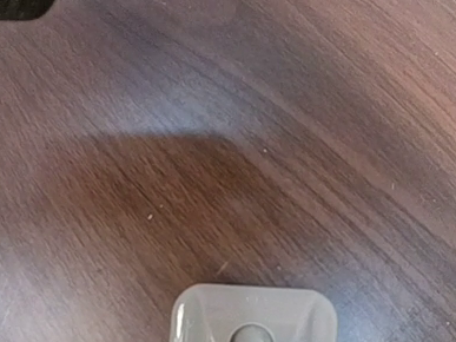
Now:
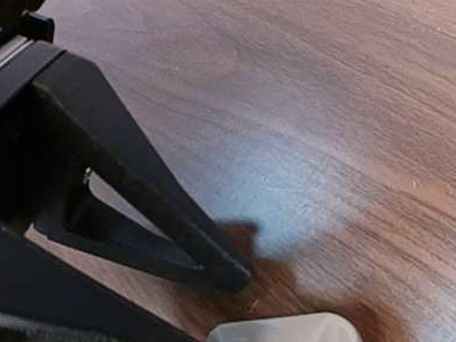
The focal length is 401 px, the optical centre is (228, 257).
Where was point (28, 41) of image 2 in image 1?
moved
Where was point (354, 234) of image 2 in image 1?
[331, 217]
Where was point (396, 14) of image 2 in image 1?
[401, 26]
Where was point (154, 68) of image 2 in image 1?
out of view
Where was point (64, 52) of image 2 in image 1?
moved
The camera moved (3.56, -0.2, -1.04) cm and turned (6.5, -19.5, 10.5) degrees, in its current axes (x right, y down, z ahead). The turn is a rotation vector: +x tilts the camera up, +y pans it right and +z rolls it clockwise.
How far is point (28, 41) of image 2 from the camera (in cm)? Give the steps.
In image 1: it moved, so can't triangulate
Depth by eye ≈ 9.2 cm
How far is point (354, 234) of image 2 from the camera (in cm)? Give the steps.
In image 1: (331, 217)
Lens distortion: small
Without the rotation = (331, 217) rotated by (-6.5, 19.5, -10.5) degrees = (488, 225)
Shift in x = 488 - 354 = 134 px
Pixels from centre = 488 - 228 = 260 px
Depth = (focal length · move right - pixels from centre · move ahead) / shift = (401 · 3.56 - 260 · (-1.04)) / 134 = (1427.56 - (-270.4)) / 134 = 1697.96 / 134 = 12.7 cm
